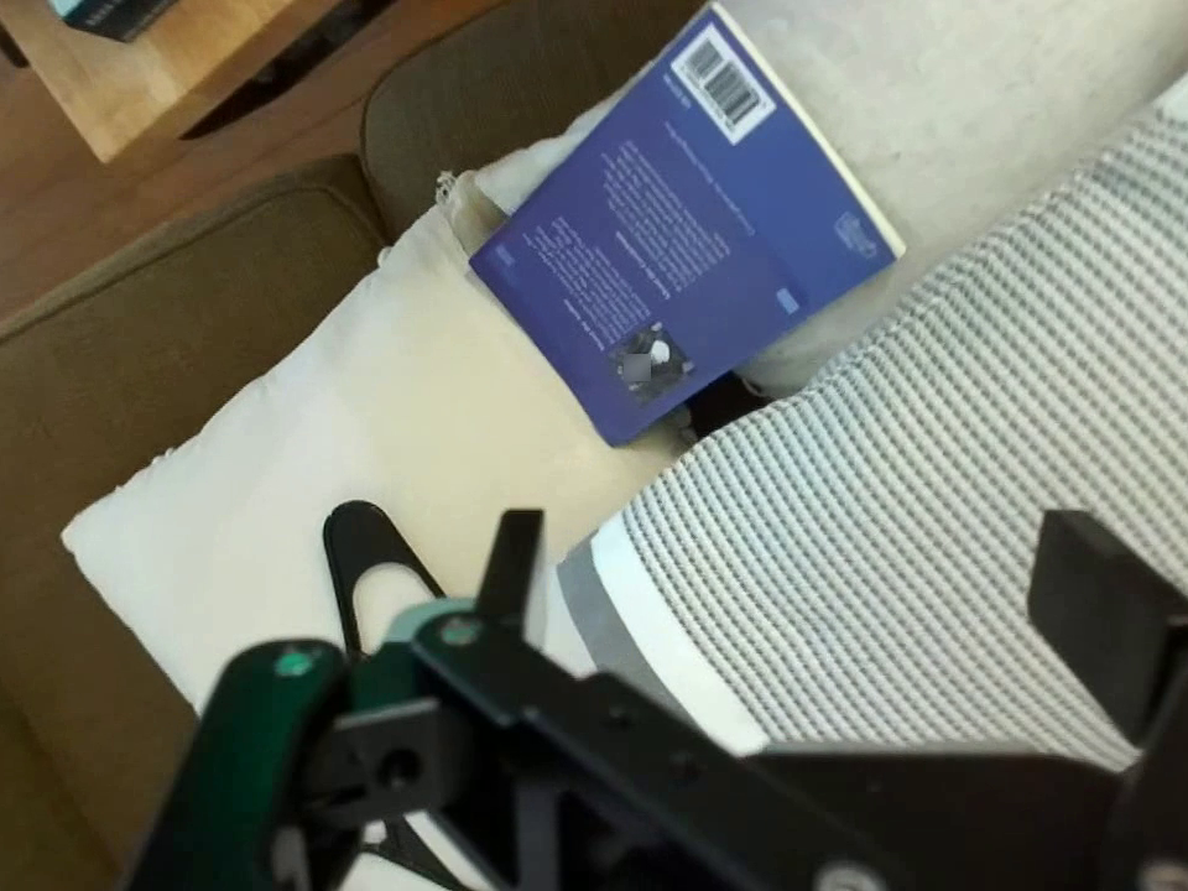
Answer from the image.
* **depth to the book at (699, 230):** 50.3 cm
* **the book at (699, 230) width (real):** 15.3 cm
